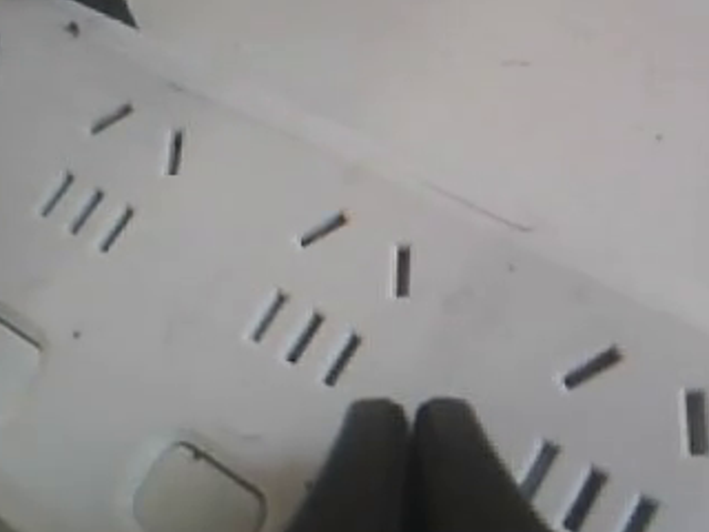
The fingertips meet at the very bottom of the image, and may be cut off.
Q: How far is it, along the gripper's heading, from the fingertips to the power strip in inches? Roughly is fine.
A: 1 inch
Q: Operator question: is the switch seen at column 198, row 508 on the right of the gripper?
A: No
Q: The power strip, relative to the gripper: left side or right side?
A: Left
